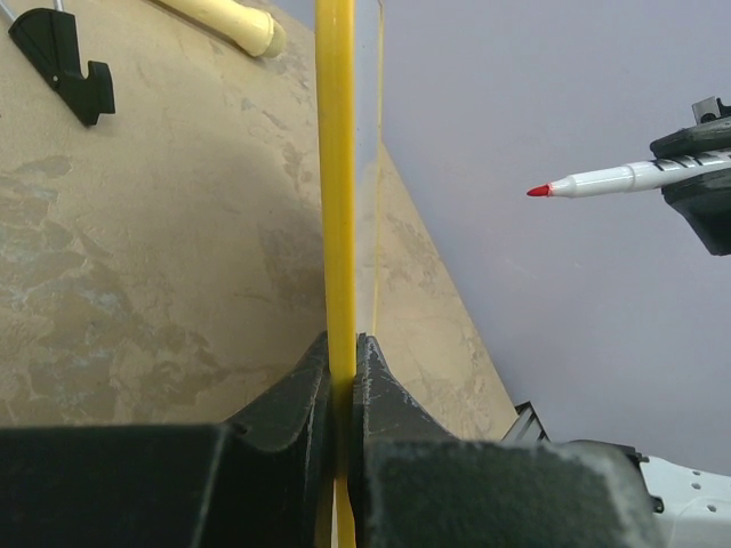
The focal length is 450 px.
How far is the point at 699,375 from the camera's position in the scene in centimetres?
58.3

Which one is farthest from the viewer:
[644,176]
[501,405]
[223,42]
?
[501,405]

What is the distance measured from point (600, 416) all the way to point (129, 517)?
28.91 inches

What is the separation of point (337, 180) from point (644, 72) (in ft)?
2.247

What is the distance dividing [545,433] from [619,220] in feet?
1.114

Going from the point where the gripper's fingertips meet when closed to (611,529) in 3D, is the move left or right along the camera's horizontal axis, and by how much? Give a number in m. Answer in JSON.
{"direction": "right", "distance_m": 0.025}

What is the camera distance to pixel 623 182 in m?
0.148

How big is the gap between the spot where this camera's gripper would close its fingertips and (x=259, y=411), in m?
0.059

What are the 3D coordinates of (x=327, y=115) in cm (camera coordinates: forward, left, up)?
(7.8, 0.8, 2.8)

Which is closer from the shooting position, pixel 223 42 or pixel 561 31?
pixel 223 42

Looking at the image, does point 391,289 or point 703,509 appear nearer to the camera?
point 703,509

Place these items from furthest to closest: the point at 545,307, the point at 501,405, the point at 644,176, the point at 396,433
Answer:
1. the point at 545,307
2. the point at 501,405
3. the point at 644,176
4. the point at 396,433

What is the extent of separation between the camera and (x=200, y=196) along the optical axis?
0.350 metres

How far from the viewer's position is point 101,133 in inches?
11.87

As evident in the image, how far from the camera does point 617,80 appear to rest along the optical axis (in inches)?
24.10

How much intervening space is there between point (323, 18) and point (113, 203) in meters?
0.265

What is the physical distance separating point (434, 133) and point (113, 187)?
570 mm

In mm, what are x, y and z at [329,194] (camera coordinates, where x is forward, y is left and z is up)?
(85, 8, 16)

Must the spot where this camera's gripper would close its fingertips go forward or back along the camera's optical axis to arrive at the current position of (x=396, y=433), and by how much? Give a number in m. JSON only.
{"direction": "back", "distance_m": 0.067}

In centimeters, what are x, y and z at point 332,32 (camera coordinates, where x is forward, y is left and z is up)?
(7.2, 0.7, 4.0)

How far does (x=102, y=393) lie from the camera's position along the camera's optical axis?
0.740 feet

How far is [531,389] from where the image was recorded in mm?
696

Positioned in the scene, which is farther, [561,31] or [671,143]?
[561,31]

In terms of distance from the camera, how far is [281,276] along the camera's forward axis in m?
0.382

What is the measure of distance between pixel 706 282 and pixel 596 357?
0.171 meters

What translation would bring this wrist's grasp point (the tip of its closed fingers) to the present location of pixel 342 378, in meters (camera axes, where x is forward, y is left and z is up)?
(-0.043, -0.001, 0.001)

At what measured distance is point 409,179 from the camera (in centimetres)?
77.9
